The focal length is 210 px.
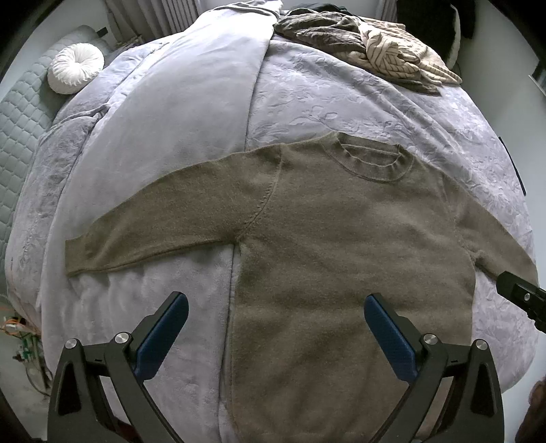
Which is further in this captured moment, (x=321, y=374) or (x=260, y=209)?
(x=260, y=209)

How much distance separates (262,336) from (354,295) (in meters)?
0.140

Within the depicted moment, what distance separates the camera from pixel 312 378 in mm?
233

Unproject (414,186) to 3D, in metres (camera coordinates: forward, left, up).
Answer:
(0.325, -0.266, 0.084)

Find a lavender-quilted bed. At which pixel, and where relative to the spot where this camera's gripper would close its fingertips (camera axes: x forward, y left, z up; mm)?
(358,102), offset (254, -194, 326)

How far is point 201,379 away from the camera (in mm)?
237

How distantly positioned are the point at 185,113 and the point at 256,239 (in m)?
0.323

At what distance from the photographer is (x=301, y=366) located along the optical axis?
0.242 metres

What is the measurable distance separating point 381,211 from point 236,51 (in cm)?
61.2

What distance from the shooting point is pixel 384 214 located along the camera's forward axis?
1.037 ft

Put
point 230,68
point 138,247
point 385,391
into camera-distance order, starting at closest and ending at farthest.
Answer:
point 385,391 → point 138,247 → point 230,68

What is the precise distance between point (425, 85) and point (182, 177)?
729 mm

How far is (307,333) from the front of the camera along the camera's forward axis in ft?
0.853

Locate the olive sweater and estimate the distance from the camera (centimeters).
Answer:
(341, 245), 30.4 centimeters

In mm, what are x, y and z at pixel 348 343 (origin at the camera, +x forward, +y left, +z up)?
(248, -103, -155)

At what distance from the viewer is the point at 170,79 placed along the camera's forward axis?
1.427ft

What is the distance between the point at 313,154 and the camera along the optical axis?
35.7 centimetres

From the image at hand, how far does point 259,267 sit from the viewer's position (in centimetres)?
29.9

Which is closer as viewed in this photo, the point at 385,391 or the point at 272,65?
the point at 385,391
